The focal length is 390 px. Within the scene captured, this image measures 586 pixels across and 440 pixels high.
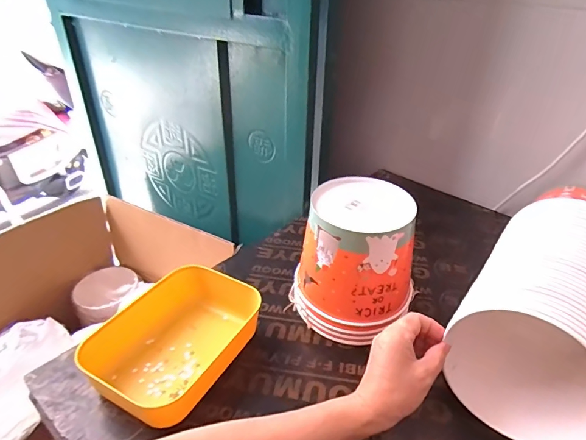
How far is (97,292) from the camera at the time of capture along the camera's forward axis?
3.771 feet

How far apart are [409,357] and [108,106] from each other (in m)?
0.984

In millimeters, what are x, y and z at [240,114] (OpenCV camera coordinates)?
(-106, -216, 819)

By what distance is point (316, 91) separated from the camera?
697 millimetres

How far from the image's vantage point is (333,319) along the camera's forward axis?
0.512m

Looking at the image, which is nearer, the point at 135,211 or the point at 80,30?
the point at 80,30

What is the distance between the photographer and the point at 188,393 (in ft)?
1.329

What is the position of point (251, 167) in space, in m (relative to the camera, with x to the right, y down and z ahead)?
(-0.091, -0.114, 0.873)

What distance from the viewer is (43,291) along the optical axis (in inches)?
42.38

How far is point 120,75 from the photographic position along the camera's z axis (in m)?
0.997

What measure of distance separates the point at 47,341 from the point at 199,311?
0.297m

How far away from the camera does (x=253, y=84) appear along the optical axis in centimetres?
77.9

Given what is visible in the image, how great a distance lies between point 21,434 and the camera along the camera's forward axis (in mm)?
525

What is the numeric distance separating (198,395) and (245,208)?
0.559m

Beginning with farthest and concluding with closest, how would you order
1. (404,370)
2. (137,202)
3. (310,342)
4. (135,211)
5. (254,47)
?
(137,202) > (135,211) > (254,47) > (310,342) > (404,370)

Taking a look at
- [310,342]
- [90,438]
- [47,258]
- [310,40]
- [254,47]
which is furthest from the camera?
[47,258]

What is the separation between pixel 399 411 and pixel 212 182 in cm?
68.8

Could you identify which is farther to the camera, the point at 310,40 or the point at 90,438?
the point at 310,40

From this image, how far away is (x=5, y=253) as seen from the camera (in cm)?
95.2

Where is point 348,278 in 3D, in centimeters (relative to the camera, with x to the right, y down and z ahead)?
(6.8, 7.0, 46.8)

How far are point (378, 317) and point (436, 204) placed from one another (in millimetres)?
450

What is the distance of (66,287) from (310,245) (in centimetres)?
92.7
